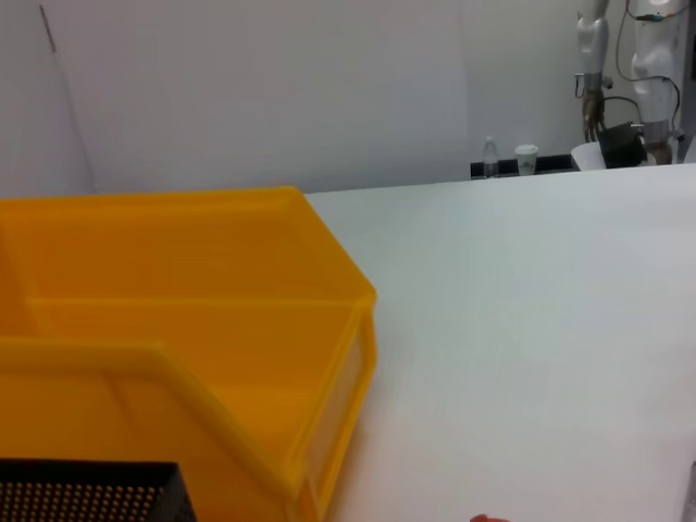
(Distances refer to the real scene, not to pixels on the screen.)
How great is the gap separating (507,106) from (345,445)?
2.576 metres

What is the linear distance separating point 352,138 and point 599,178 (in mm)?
244

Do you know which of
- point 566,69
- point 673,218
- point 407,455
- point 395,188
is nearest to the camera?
point 407,455

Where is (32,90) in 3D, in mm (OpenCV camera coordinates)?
(-285, -160, 618)

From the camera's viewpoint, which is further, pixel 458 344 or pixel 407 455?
pixel 458 344

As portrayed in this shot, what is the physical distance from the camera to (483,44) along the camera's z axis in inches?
101.04

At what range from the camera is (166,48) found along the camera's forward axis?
2.169ft

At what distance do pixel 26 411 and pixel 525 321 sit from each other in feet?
0.932

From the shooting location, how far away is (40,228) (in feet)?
1.212

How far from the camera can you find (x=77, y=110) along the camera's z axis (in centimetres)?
69.5

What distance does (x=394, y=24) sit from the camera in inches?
25.14

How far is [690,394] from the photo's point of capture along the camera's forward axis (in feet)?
1.094

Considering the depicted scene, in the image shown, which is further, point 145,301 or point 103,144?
point 103,144

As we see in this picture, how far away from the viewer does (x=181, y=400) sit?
0.224 meters

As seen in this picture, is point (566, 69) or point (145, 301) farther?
point (566, 69)

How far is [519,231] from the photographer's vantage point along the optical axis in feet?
1.738

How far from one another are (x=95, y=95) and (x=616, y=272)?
52.9cm

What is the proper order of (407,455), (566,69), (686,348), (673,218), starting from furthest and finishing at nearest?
(566,69)
(673,218)
(686,348)
(407,455)

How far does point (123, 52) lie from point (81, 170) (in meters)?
0.130

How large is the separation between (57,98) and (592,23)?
1.799 meters

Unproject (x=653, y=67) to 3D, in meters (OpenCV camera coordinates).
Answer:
(0.720, -0.453, 1.541)

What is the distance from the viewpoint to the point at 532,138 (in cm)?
273.3

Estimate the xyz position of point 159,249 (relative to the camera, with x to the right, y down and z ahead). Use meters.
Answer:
(-0.097, -0.008, 0.356)
